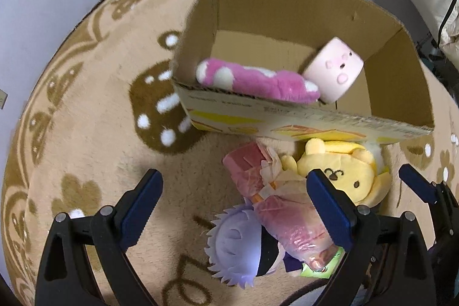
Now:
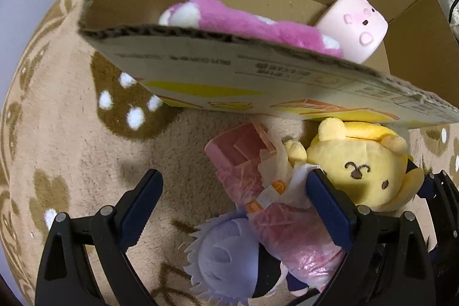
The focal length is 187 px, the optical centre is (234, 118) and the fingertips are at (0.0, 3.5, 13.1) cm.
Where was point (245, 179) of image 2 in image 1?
[251, 179]
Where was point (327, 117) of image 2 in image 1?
[311, 138]
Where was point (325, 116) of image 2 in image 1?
[309, 137]
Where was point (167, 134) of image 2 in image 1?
[193, 150]
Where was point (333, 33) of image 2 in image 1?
[317, 76]
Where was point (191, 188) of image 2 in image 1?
[210, 191]
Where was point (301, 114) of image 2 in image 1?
[292, 136]
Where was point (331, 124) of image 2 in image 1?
[314, 143]
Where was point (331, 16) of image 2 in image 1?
[317, 62]
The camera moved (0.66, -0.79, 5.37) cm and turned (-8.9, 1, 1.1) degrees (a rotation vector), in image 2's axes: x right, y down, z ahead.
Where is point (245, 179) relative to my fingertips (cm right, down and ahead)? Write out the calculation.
Same point in image 1: (251, 179)
Lens distortion: small
Corrected for the turn = (251, 179) rotated by (8.9, -1, -1.1) degrees = (248, 148)
Disparity in y = 148 − 179 = -31 px
Pixels from centre = 148 − 118 = 30 px
Depth = (focal length × move down − pixels from centre × move ahead) ÷ disparity = (187 × (-0.79) − 30 × 5.37) ÷ (-31) = (-147.73 − 161.1) ÷ (-31) = -308.83 ÷ (-31) = 10.0 cm
Right of the camera = (x − centre x) × depth ÷ focal length = (245 − 234) × 10.0 ÷ 187 = 0.6 cm
Down from the camera = (y − centre y) × depth ÷ focal length = (179 − 118) × 10.0 ÷ 187 = 3.3 cm
From the fingertips = (right, down, depth) − fingertips = (0.6, 3.3, 10.0) − (0.0, 3.5, 13.1) = (0.6, -0.2, -3.1) cm
Between the fingers? maybe
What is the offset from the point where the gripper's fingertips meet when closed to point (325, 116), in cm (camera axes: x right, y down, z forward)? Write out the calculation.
Same point in image 1: (309, 137)
Lens distortion: too large to triangulate
Estimated depth ≈ 11.8 cm
Right of the camera ≈ 6.2 cm
Down from the camera ≈ -0.1 cm
From the fingertips = (right, down, depth) − fingertips = (6.2, -0.1, 11.8) − (0.0, 3.5, 13.1) = (6.2, -3.6, -1.3) cm
Between the fingers? no
